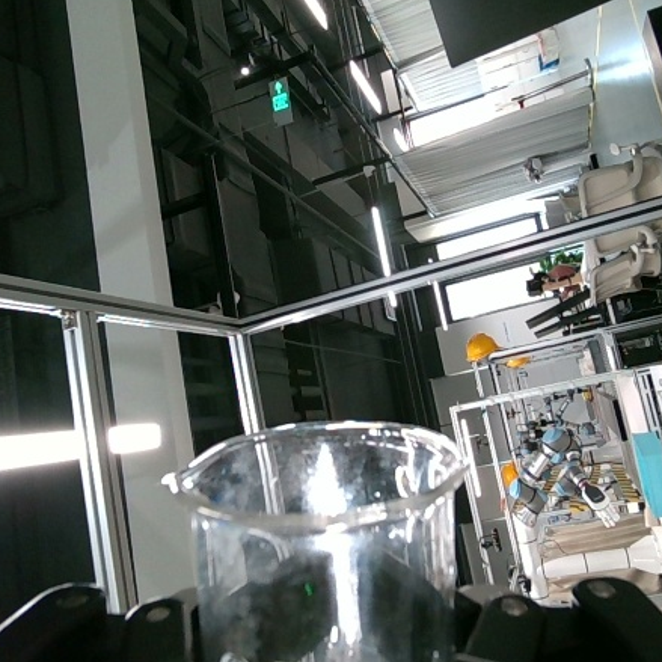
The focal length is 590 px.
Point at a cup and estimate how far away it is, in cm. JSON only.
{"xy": [323, 521], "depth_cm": 9.2}
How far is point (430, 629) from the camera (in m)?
0.10
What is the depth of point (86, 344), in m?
1.04
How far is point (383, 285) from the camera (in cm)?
137.2
